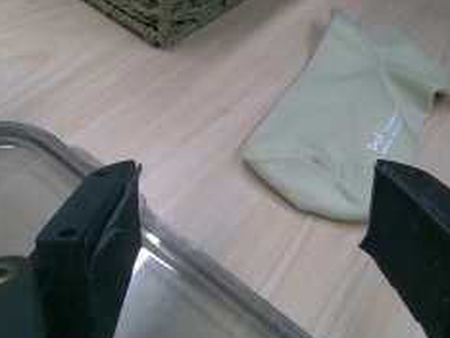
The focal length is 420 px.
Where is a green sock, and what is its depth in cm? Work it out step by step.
Pixel: (347, 125)
Endpoints: (295, 80), (409, 162)
Span in pixels = sqrt((409 - 295)^2 + (162 - 80)^2) = 140 px
True span: about 7.5 cm
Depth = focal length * true span / span in pixels = 420 * 7.5 / 140 = 22.5 cm
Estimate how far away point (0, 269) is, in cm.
6.8
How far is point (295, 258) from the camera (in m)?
0.168
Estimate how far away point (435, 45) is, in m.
0.301
